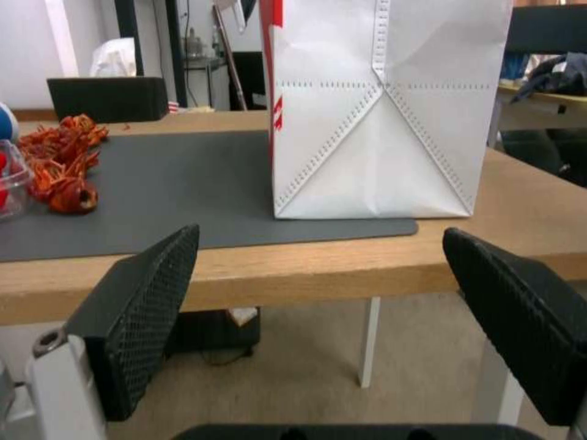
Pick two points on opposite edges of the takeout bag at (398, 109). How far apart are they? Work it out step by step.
Real size ≈ 19.8 cm
Edge pixels: (271, 109), (491, 109)
Size in pixels = 491 − 271 = 220 px
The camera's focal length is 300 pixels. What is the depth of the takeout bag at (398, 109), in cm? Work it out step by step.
Distance from the camera = focal length × real size ÷ size in pixels = 300 × 19.8 ÷ 220 = 27.0 cm
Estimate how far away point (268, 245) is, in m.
0.266
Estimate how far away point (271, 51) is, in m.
0.256
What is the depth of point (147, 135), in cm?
60.2
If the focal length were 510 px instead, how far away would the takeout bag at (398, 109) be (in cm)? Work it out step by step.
Distance from the camera = focal length × real size ÷ size in pixels = 510 × 19.8 ÷ 220 = 45.9 cm
